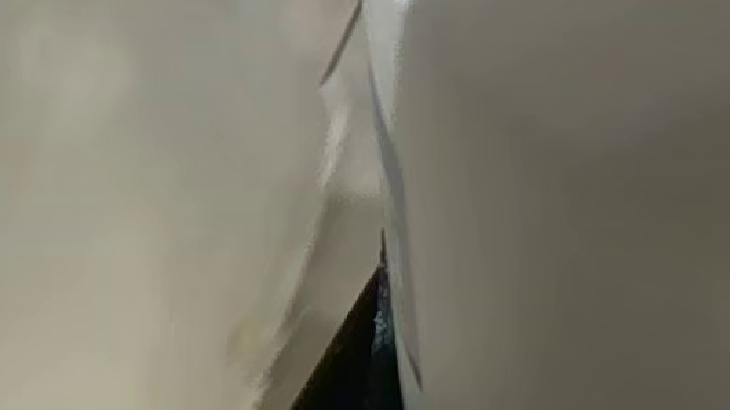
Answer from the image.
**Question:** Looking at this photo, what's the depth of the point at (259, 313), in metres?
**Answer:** 0.380 metres

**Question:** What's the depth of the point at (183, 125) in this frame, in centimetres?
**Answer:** 42.1 centimetres

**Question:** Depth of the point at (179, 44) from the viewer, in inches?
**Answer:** 17.5 inches

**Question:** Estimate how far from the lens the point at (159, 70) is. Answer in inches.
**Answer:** 17.0 inches

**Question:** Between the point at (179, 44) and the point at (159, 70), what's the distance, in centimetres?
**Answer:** 1.9 centimetres

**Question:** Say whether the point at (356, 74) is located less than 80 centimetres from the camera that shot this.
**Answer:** Yes

